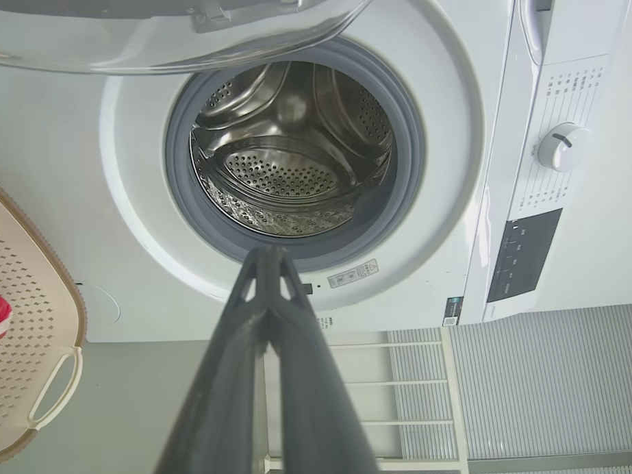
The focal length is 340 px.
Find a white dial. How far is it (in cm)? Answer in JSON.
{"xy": [561, 149], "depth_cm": 39.2}
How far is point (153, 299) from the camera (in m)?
0.591
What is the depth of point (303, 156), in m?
0.824
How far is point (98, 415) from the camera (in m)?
0.726
